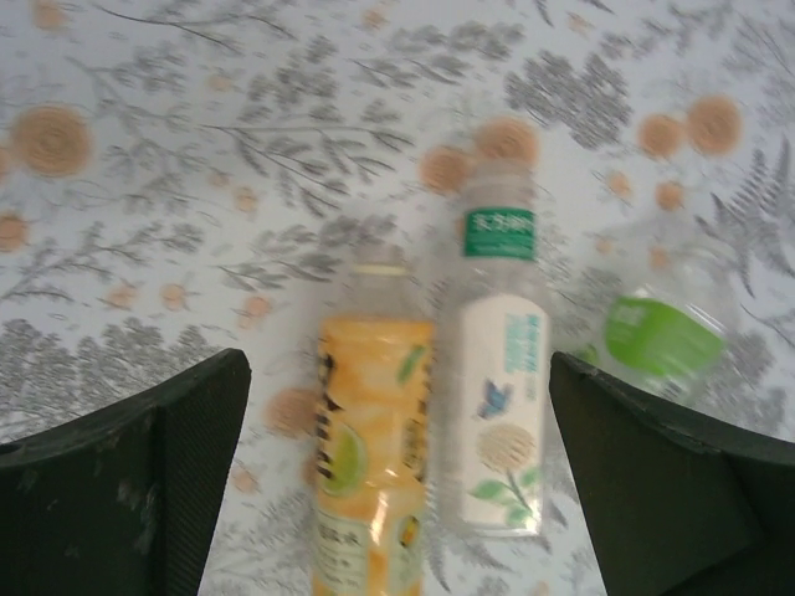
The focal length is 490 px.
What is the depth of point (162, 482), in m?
0.09
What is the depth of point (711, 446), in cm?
7.4
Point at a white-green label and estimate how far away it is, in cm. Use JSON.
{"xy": [340, 543], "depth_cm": 24.5}
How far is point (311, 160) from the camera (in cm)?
28.7
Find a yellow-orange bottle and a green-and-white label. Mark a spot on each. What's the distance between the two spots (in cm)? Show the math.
Yellow-orange bottle: at (374, 350), depth: about 23.9 cm
Green-and-white label: at (498, 232), depth: about 26.2 cm
Difference across the image: about 9.0 cm
Depth difference = 26.2 - 23.9 = 2.3 cm
Straight-line distance = sqrt(difference across the image^2 + depth difference^2) = sqrt(9.0^2 + 2.3^2) = 9.3 cm
